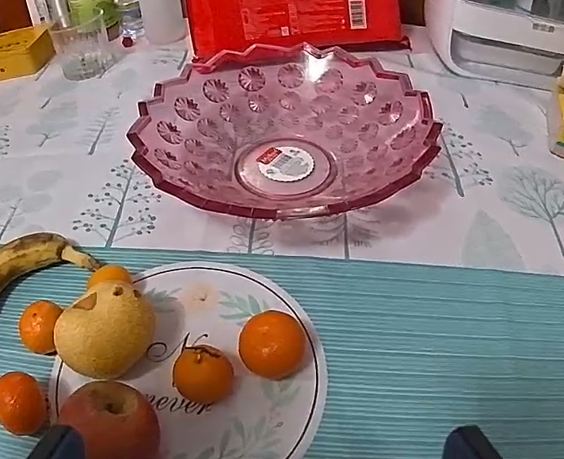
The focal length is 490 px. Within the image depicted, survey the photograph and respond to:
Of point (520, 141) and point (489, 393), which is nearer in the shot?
point (489, 393)

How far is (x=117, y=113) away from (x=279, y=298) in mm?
341

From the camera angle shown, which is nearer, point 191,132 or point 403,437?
point 403,437

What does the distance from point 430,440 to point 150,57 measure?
620 mm

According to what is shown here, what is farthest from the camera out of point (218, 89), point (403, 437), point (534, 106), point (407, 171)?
point (534, 106)

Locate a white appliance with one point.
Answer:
[523,2]

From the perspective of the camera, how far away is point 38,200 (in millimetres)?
464

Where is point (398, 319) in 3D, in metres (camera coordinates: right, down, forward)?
(0.090, 0.067, 0.357)

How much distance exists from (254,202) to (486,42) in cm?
39.8

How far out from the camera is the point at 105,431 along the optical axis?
247 millimetres

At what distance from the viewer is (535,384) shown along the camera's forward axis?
0.315 m

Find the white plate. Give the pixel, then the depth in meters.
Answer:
[262, 447], 0.292 meters

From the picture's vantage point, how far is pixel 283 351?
308 mm

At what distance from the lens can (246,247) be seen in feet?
1.342

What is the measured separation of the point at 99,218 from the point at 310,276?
0.210m

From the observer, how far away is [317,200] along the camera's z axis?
1.434 ft

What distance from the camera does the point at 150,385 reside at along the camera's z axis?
0.323 m

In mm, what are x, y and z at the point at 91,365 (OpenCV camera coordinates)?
(-126, 88, 293)

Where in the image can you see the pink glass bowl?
(200, 144)

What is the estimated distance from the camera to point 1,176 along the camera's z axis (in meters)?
0.497
